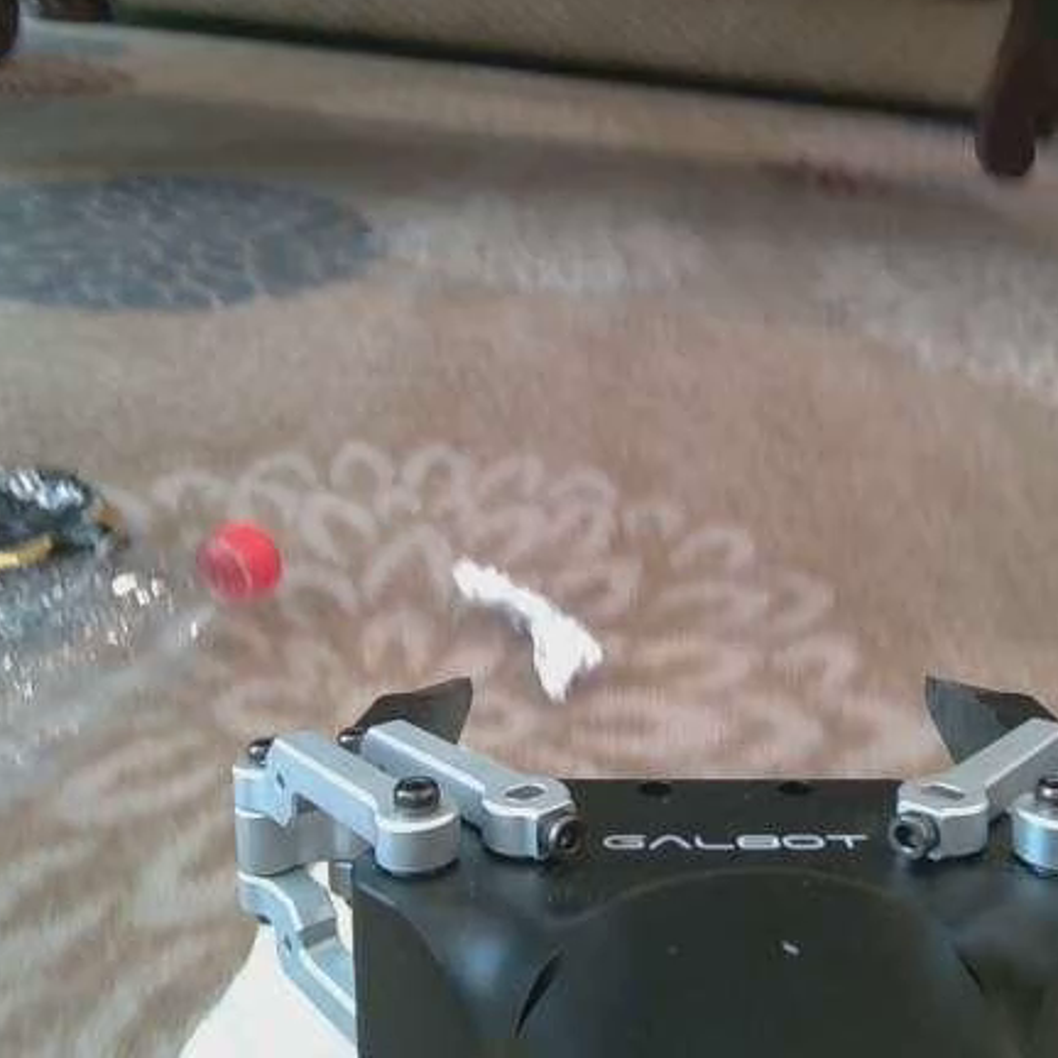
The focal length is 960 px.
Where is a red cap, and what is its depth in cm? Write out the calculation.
Position in the image: (238, 557)
Edge pixels: (211, 535), (268, 592)
Size in the image = √((268 − 211)² + (592 − 535)²) = 81 px
True size ≈ 3.3 cm
Distance from the camera = focal length × true size ÷ size in the image = 960 × 3.3 ÷ 81 = 39.1 cm
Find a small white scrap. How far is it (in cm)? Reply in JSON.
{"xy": [564, 652], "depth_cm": 41.7}
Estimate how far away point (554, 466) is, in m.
0.564
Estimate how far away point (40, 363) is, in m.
0.596
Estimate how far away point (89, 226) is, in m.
0.824
